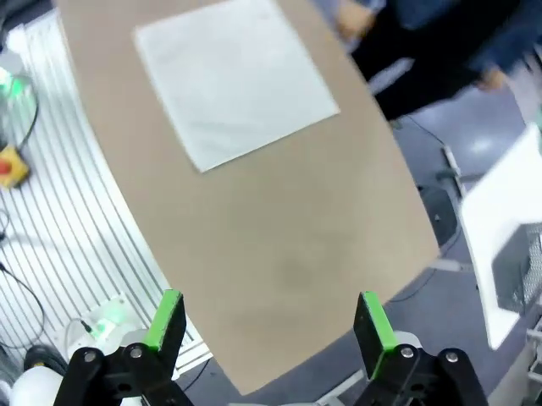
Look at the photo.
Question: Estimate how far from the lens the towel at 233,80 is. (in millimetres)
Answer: About 584 millimetres

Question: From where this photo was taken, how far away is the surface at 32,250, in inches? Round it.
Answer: About 22 inches

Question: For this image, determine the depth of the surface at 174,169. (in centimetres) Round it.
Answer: About 54 centimetres

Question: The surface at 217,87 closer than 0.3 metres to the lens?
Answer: No

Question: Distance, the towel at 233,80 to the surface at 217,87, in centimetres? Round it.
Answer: About 4 centimetres

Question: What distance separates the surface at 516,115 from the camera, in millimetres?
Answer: About 2334 millimetres

